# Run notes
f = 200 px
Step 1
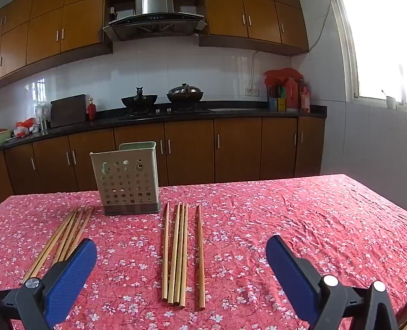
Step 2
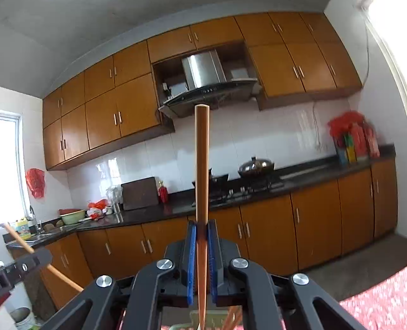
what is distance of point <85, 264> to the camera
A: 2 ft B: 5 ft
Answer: B
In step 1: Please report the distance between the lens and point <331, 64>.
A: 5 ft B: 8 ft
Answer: A
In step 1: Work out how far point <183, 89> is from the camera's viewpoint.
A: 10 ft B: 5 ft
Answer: B
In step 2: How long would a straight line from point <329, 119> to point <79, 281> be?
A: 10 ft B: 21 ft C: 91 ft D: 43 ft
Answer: A
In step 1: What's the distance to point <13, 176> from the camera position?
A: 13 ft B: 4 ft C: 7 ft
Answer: B
